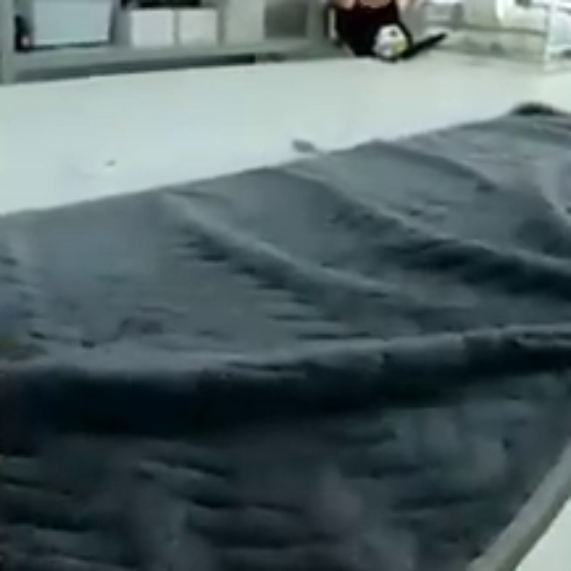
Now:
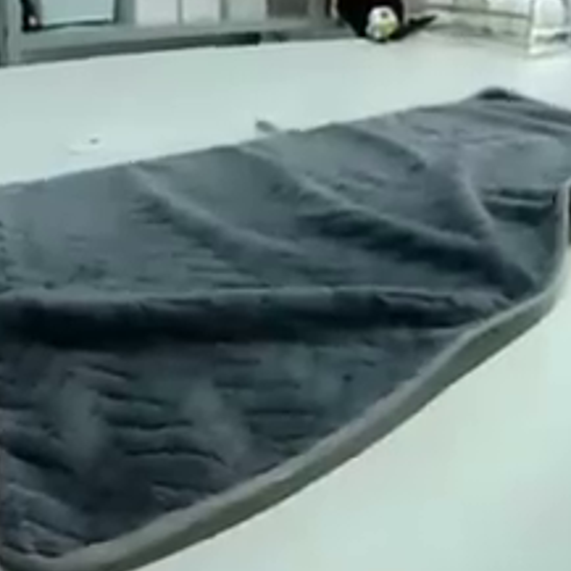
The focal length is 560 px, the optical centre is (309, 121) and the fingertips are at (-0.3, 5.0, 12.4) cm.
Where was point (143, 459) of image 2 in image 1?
out of view
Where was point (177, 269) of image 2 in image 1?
[252, 319]
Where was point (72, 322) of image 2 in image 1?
[131, 398]
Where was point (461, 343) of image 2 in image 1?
out of view
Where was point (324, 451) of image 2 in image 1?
[507, 546]
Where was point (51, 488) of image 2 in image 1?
out of view
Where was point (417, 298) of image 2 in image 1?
[554, 336]
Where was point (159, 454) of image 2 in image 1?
out of view
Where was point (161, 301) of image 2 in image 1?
[251, 366]
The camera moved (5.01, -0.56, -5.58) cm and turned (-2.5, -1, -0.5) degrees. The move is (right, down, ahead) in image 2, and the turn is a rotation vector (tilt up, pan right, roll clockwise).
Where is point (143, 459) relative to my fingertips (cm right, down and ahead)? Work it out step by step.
In image 1: out of view, so can't triangulate
Depth ≈ 15.8 cm
Right of the camera ≈ -5.6 cm
Down from the camera ≈ 11.4 cm
From the fingertips = (right, down, depth) − fingertips = (-5.6, 11.4, 15.8) − (-0.3, 5.0, 12.4) = (-5.3, 6.4, 3.4) cm
If I closed now, would that point be between the fingertips? no
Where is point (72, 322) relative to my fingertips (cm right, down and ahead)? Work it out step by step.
In image 1: (131, 398)
Lens distortion: too large to triangulate
Depth ≈ 22.3 cm
Right of the camera ≈ -10.6 cm
Down from the camera ≈ 9.0 cm
From the fingertips = (right, down, depth) − fingertips = (-10.6, 9.0, 22.3) − (-0.3, 5.0, 12.4) = (-10.3, 4.0, 9.9) cm
If I closed now, would that point be between the fingertips? no
